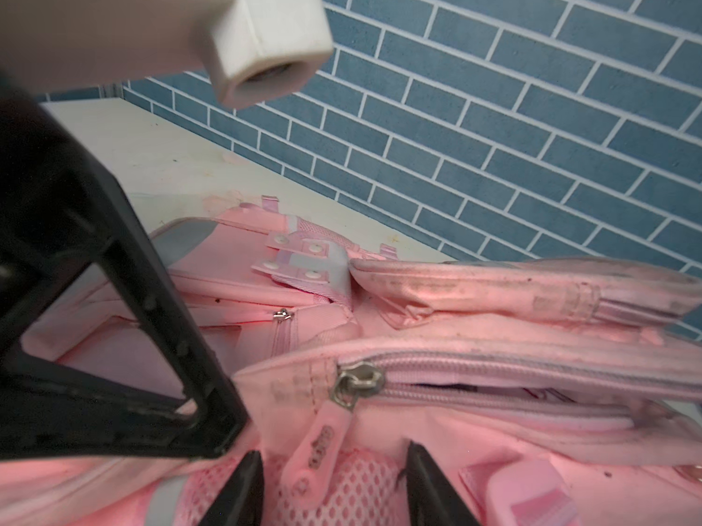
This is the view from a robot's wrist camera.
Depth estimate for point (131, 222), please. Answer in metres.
0.066 metres.
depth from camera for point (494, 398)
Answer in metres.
Somewhere near 0.121 metres.
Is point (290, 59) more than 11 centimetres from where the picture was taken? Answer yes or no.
no
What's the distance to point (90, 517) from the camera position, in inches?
Depth: 3.5 inches.
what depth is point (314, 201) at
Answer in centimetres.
57.3 centimetres or so.
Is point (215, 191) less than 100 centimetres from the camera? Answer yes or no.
yes
